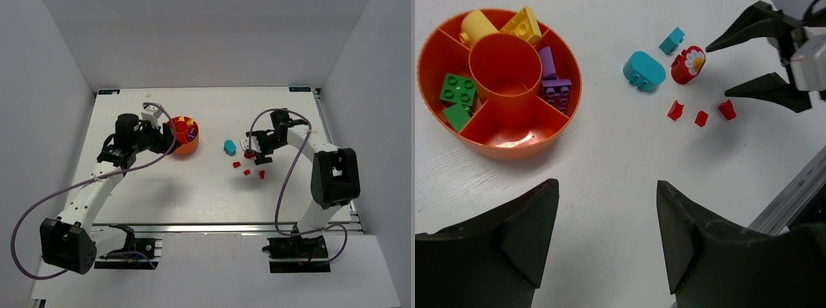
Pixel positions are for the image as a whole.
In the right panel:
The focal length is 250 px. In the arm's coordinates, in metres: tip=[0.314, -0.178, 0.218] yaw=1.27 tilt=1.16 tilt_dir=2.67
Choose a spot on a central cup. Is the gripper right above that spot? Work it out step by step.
Central cup: pixel (505, 64)
Where the gripper would land: (556, 203)
Error right in the image ≈ -0.075 m
Error up in the image ≈ 0.140 m
Image right, in the arm's axes = (cos(yaw), sin(yaw)) = (cos(1.27), sin(1.27)) = (0.296, 0.955)
Image up, in the arm's axes = (-sin(yaw), cos(yaw)) = (-0.955, 0.296)
Move = error right × image right + error up × image up = -0.075 × (0.296, 0.955) + 0.140 × (-0.955, 0.296) = (-0.156, -0.030) m
Target = tip + move = (0.314, -0.178) + (-0.156, -0.030) = (0.158, -0.208) m
Length of the move = √((-0.156)² + (-0.030)²) = 0.159 m
Lined up (within 0.02 m)? 0.159 ≥ 0.02, so no
